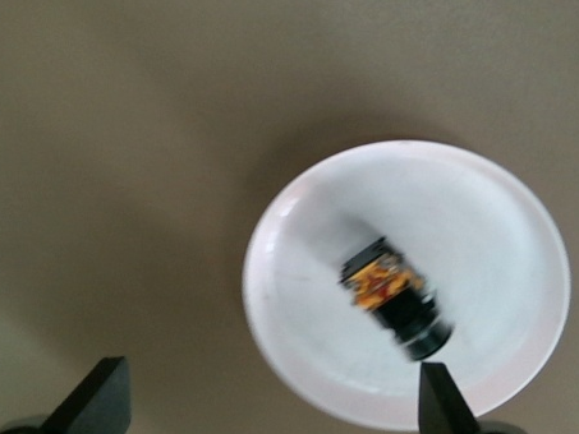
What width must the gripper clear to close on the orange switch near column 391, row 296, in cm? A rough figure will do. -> 3 cm or so.
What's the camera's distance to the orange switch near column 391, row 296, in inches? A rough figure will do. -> About 11 in from the camera.
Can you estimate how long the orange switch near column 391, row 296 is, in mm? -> Estimated 69 mm.
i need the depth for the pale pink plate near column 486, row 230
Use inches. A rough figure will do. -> Around 11 in.
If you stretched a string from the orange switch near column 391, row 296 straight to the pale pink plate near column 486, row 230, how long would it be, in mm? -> Around 67 mm.
